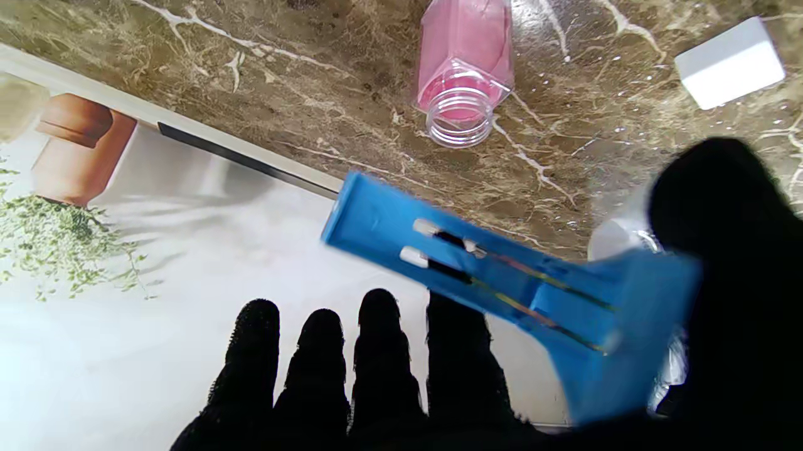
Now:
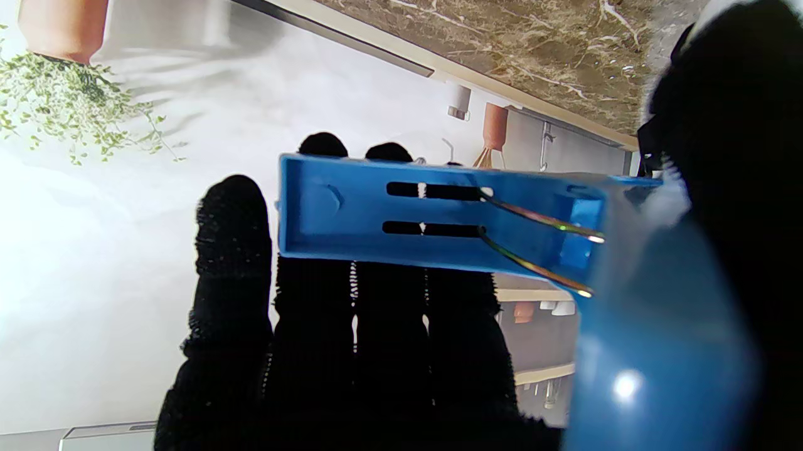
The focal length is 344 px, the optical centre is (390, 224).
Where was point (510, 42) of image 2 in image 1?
[469, 200]
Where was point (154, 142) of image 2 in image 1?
[128, 280]
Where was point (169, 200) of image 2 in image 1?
[129, 340]
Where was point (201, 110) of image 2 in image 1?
[183, 250]
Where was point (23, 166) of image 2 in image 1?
out of view
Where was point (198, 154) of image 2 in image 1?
[171, 292]
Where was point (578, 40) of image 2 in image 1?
[525, 201]
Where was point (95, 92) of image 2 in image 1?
[84, 231]
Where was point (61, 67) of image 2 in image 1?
[58, 209]
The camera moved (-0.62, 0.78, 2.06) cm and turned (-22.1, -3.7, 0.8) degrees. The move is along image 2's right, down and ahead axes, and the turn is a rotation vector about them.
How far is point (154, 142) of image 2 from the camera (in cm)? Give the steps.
Same point in image 1: (128, 280)
Lens distortion: small
With the camera's turn undone = (128, 280) rotated by (22.1, 3.7, -0.8) degrees = (159, 149)
Disparity in y = 149 - 142 = 7 px, too small to triangulate
Estimated depth: about 48.2 cm
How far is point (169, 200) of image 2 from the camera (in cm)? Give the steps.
Same point in image 1: (129, 340)
Lens distortion: small
With the camera's turn undone = (129, 340) rotated by (22.1, 3.7, -0.8) degrees = (175, 204)
Disparity in x = 175 - 169 = 6 px, too small to triangulate
Estimated depth: about 49.5 cm
